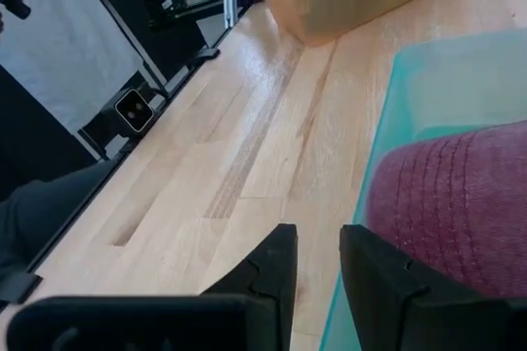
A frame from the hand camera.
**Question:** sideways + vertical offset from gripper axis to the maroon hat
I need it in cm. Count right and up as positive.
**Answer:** [6.1, 0.6]

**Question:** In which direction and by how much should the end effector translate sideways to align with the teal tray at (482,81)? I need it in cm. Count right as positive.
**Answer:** 12.1

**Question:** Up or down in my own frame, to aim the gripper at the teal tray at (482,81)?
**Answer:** up

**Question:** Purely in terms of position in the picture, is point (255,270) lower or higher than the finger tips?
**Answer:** lower

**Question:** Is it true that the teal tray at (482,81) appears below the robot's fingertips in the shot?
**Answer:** no

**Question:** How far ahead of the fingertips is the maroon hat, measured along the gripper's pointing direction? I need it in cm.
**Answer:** 0.9

